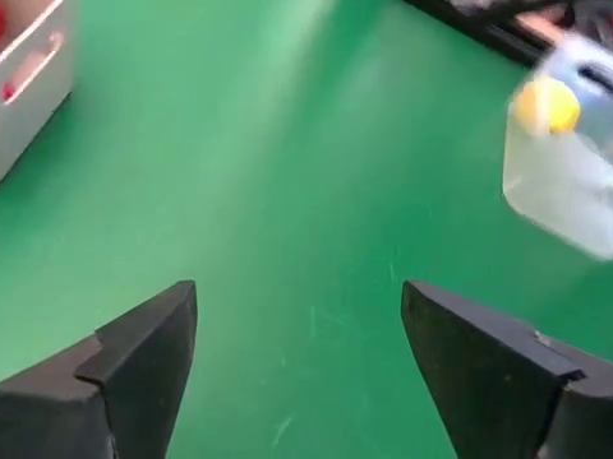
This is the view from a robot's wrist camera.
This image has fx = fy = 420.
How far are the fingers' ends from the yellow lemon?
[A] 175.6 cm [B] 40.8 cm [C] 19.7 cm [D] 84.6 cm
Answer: B
